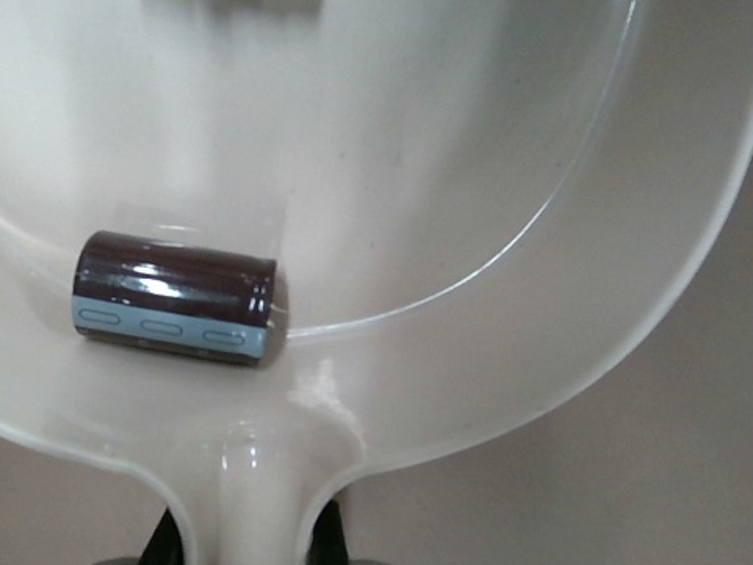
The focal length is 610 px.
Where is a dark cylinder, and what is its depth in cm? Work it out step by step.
Pixel: (174, 298)
Endpoints: (72, 280), (270, 314)
Size in the image = √((270 − 72)² + (314 − 280)²) = 201 px
Physical size ≈ 5.5 cm
Distance = focal length × physical size ÷ size in the image = 610 × 5.5 ÷ 201 = 16.7 cm
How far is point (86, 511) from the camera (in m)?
0.211
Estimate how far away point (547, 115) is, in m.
0.169
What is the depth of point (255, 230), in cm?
18.4
